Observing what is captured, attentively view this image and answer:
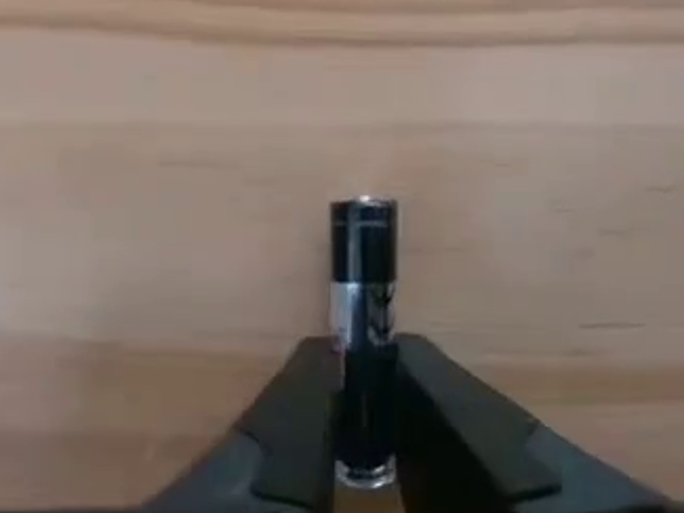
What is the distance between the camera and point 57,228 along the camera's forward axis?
10.4cm

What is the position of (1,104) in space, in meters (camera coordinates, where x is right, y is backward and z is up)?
(-0.053, -0.102, 0.024)

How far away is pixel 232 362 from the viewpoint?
0.347 ft

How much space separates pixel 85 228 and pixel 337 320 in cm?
4.2

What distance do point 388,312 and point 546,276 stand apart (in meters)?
0.026

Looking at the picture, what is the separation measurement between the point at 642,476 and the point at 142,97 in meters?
0.097

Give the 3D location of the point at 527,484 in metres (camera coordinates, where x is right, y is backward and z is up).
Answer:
(0.017, -0.063, -0.021)

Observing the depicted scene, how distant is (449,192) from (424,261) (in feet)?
0.037

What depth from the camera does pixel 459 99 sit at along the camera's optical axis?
10.3 cm

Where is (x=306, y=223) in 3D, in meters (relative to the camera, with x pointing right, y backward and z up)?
(-0.006, -0.104, 0.005)

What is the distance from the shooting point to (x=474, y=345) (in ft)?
0.348

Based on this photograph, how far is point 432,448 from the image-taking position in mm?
81

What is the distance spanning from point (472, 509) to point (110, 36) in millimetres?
83

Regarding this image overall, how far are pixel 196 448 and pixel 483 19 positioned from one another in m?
0.079

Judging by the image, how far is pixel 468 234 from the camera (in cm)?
10.5

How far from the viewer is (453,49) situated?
10.3 cm

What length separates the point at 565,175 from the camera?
10.4 centimetres

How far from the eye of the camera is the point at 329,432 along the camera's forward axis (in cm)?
7.4
